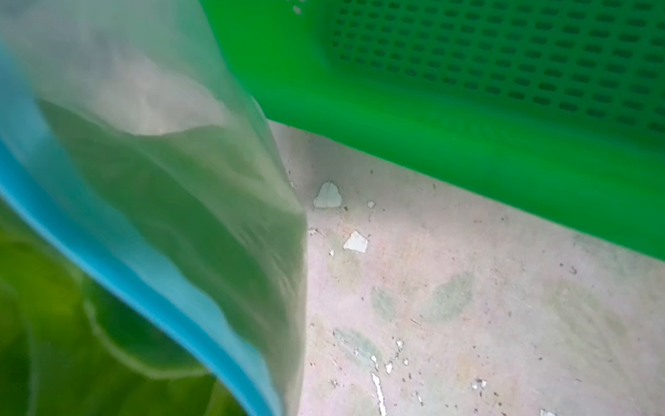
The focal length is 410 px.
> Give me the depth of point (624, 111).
21.1 cm.
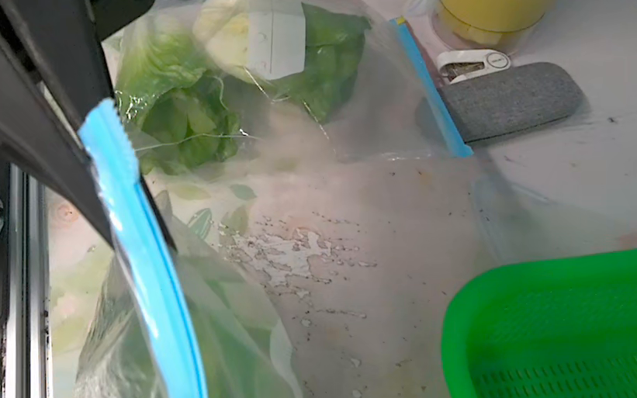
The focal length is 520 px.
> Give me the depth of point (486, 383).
47.7 cm.
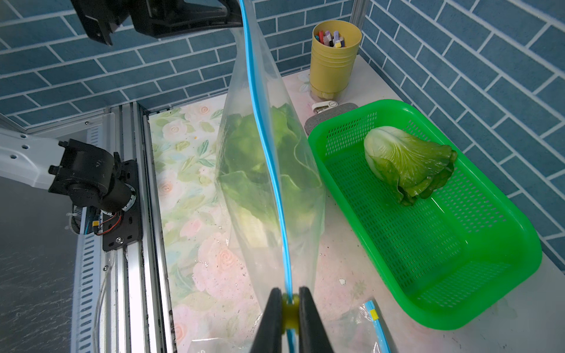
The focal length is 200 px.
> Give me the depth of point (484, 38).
39.6 cm.
